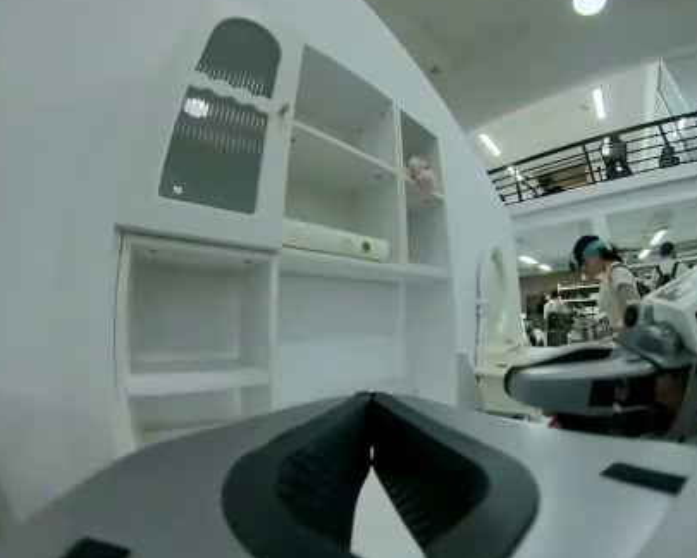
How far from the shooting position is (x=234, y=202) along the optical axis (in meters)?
0.449

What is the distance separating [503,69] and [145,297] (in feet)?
17.037

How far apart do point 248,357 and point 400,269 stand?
0.470m

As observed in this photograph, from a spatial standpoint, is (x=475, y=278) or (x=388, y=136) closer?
(x=388, y=136)

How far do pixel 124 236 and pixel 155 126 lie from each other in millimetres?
199

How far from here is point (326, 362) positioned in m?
0.835

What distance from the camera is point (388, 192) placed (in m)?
0.802

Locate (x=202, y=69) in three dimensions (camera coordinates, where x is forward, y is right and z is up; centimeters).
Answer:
(40.3, -30.7, 42.0)

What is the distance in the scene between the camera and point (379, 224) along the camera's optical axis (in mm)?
826

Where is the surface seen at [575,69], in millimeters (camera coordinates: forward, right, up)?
(2489, 3553, 3300)

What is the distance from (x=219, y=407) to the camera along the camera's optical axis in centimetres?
60.6

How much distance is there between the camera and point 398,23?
112.98 inches

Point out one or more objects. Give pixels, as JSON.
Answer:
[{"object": "point", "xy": [370, 402]}]

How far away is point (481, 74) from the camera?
328.5 cm

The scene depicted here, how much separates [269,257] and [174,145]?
27.1 cm

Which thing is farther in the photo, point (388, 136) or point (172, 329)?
point (388, 136)

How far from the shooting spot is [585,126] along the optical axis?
10.170 feet

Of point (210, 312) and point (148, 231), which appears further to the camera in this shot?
point (210, 312)
